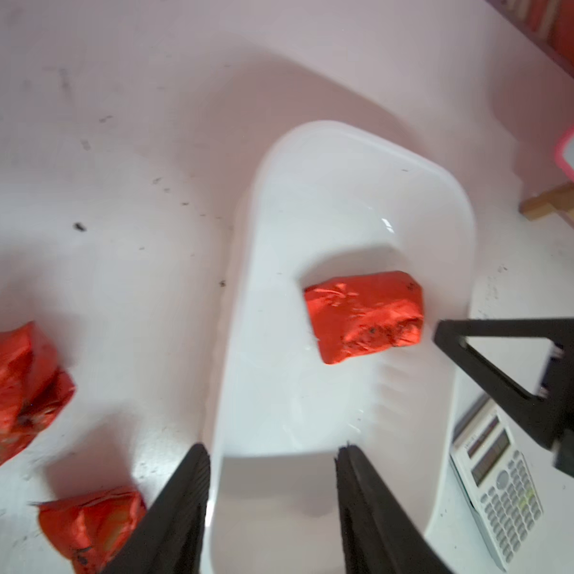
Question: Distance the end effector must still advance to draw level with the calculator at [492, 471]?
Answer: 5.6 inches

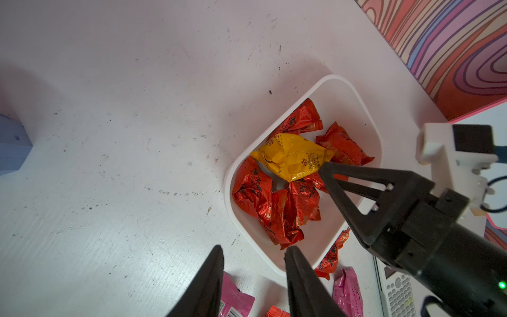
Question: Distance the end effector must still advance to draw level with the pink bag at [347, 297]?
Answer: 3.7 inches

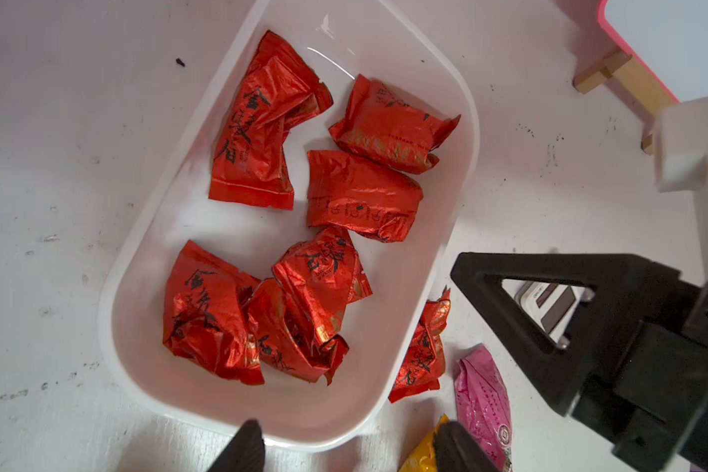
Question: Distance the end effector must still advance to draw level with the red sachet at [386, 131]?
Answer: 6.9 inches

